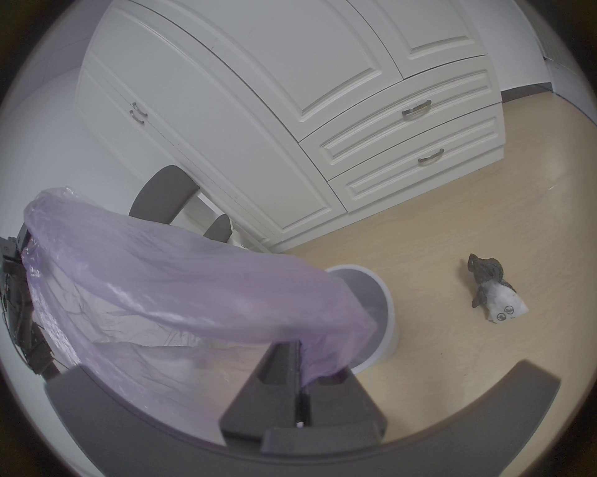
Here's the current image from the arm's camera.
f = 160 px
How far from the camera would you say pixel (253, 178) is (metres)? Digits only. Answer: 0.627
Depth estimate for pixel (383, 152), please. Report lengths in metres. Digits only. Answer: 0.480
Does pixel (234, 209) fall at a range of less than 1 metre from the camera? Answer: yep
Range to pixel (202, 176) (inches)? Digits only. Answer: 25.0
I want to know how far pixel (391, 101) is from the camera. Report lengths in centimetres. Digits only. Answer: 35.1
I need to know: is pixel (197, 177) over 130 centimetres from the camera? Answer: nope
